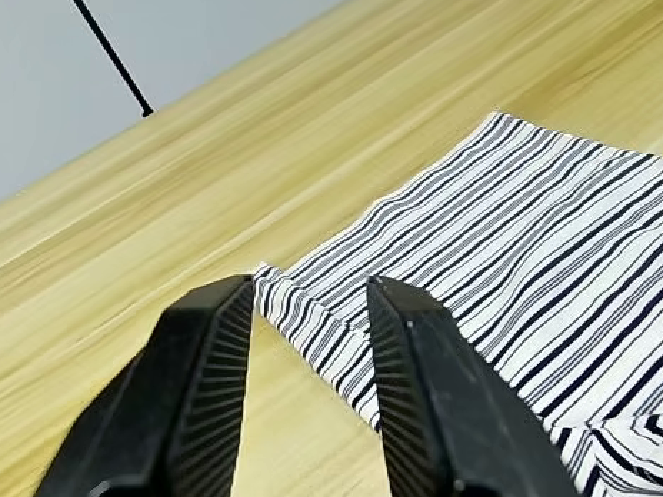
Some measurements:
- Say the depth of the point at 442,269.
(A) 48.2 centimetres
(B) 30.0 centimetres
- (B) 30.0 centimetres
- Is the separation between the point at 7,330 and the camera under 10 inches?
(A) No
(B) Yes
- (A) No
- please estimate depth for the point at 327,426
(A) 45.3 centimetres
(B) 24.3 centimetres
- (B) 24.3 centimetres
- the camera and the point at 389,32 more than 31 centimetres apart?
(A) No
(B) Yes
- (B) Yes
